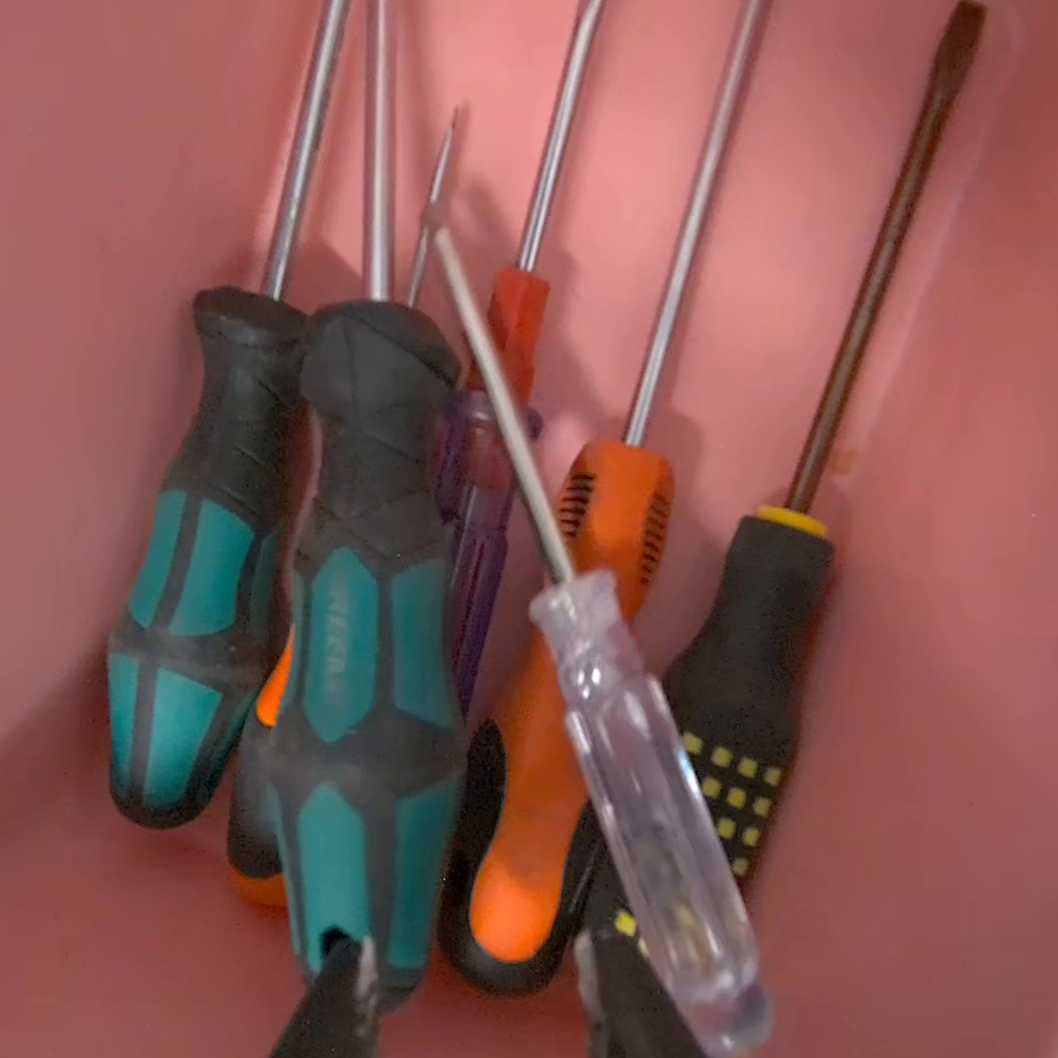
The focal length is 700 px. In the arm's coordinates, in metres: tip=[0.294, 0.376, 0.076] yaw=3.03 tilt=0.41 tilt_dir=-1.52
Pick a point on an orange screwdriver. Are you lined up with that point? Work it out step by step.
Orange screwdriver: at (526, 835)
Going straight down, the gripper lands at: (481, 856)
Offset right in the image ~ 0.009 m
Offset up in the image ~ 0.005 m
Image right, in the arm's axes = (cos(yaw), sin(yaw)) = (cos(3.03), sin(3.03)) = (-0.994, 0.111)
Image up, in the arm's axes = (-sin(yaw), cos(yaw)) = (-0.111, -0.994)
Move = offset right * image right + offset up * image up = 0.009 * (-0.994, 0.111) + 0.005 * (-0.111, -0.994) = (-0.010, -0.004) m
Target = tip + move = (0.294, 0.376) + (-0.010, -0.004) = (0.284, 0.372) m
Distance to move = sqrt((-0.010)**2 + (-0.004)**2) = 0.011 m
Lined up (within 0.02 m)? 0.011 < 0.02, so yes
